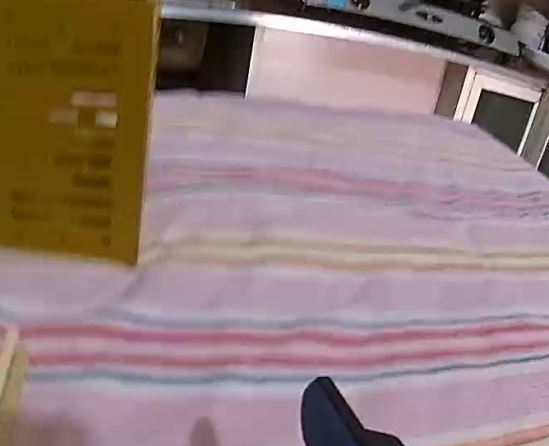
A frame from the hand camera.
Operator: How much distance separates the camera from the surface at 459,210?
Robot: ~0.363 metres
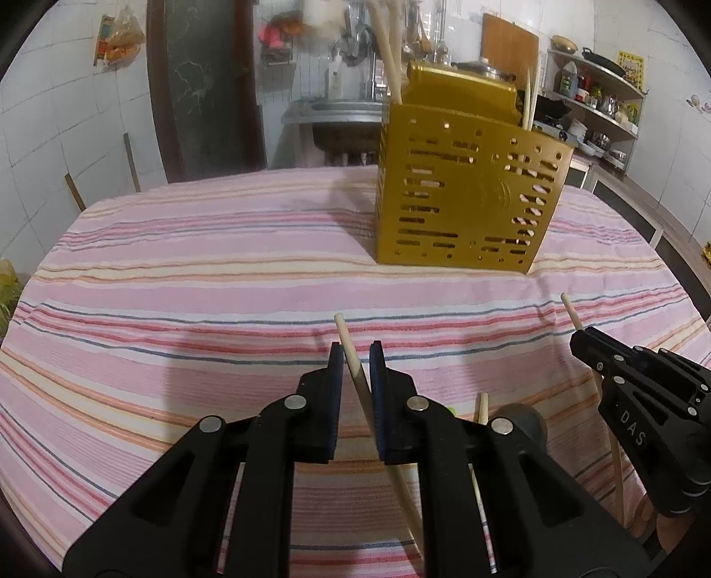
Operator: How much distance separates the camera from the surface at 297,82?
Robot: ~1.094 metres
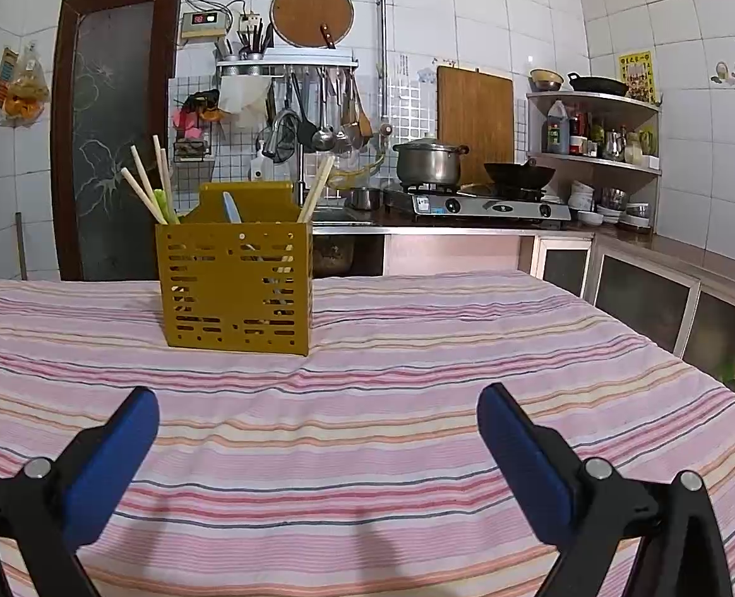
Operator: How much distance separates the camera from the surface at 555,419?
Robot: ~0.265 metres
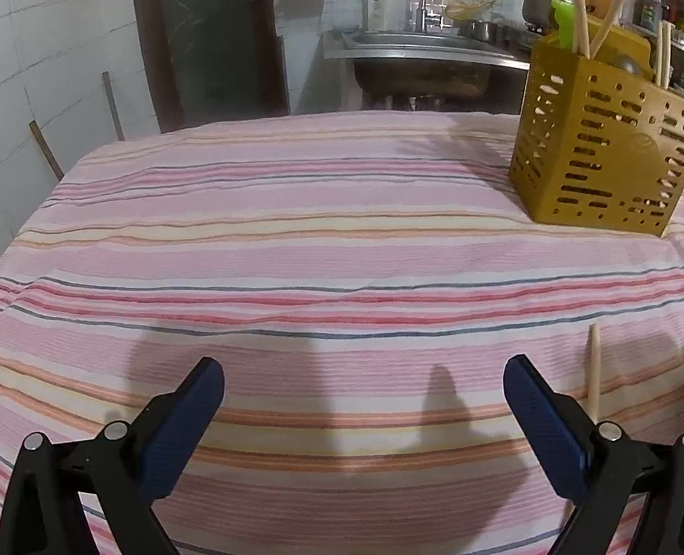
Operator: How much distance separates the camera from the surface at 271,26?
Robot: ~1.114 metres
